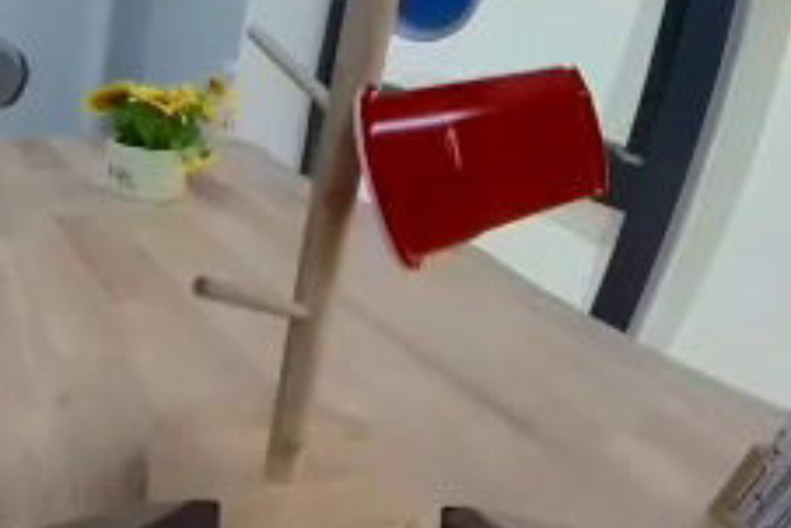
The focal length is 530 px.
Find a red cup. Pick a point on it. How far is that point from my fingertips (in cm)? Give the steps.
Where the fingertips would meet: pixel (299, 496), depth ≈ 10.7 cm
Red cup: pixel (474, 155), depth ≈ 16.9 cm
Ahead = object depth − fingertip depth = 16.9 − 10.7 = 6.2 cm
Right of the fingertips ≈ 5.4 cm
Down from the fingertips ≈ -8.4 cm
Distance = √(ahead² + right² + down²) = √(6.2² + 5.4² + (-8.4)²) = 11.8 cm
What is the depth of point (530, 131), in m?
0.17
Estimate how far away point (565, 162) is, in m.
0.17
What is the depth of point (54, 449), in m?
0.28
